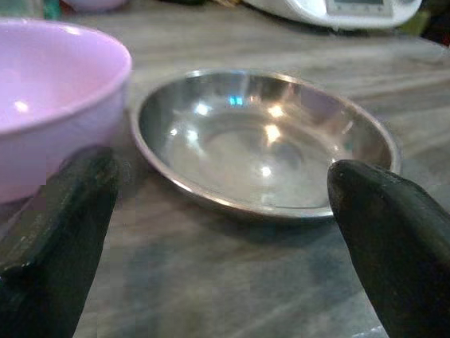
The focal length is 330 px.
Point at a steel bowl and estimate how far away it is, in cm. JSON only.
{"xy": [263, 143], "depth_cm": 22.3}
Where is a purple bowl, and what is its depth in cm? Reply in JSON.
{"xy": [17, 98], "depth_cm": 19.9}
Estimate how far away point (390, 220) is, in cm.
7.1
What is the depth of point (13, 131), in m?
0.11
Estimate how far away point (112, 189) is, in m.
0.09
